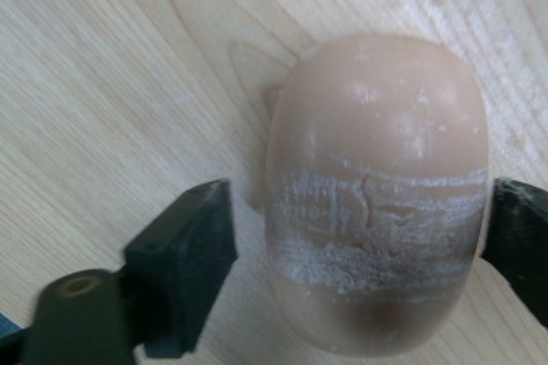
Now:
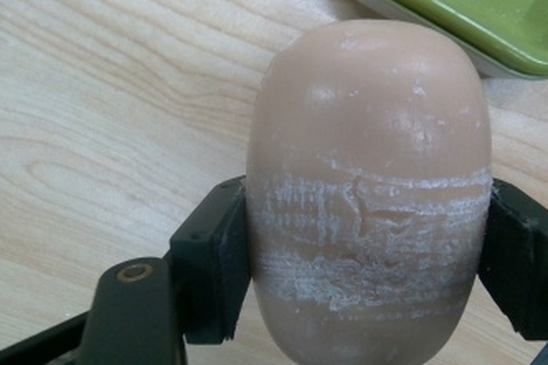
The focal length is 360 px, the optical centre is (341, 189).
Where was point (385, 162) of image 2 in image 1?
moved
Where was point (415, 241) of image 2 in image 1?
moved
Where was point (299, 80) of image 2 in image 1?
moved
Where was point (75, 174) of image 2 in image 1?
hidden
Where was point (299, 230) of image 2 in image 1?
moved
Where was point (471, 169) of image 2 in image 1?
moved
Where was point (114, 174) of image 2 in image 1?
hidden
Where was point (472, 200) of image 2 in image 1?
moved
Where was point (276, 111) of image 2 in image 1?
moved
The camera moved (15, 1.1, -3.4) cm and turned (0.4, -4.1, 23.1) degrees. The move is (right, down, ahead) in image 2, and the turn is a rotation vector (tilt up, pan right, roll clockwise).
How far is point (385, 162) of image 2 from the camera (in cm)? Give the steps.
Match in image 1: it moved, so can't triangulate
Estimated depth ≈ 6.8 cm
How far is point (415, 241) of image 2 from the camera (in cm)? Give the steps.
Match in image 1: it moved, so can't triangulate
Estimated depth ≈ 7.3 cm
